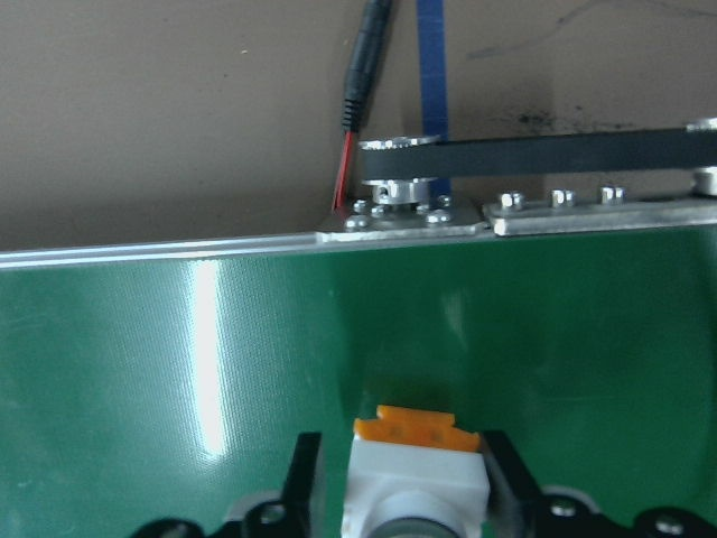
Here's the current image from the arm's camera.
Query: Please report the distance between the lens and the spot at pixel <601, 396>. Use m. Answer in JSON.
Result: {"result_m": 0.160}
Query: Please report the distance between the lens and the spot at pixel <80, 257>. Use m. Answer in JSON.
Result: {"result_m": 0.164}
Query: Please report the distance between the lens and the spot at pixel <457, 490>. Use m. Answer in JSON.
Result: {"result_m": 0.132}
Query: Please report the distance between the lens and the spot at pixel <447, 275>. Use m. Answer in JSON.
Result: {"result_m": 0.153}
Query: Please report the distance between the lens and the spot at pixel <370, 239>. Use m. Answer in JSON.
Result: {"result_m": 0.154}
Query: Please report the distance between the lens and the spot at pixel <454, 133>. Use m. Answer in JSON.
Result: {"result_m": 0.209}
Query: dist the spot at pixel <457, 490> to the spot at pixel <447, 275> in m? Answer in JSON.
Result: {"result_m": 0.058}
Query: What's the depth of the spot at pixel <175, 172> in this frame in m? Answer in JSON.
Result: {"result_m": 0.222}
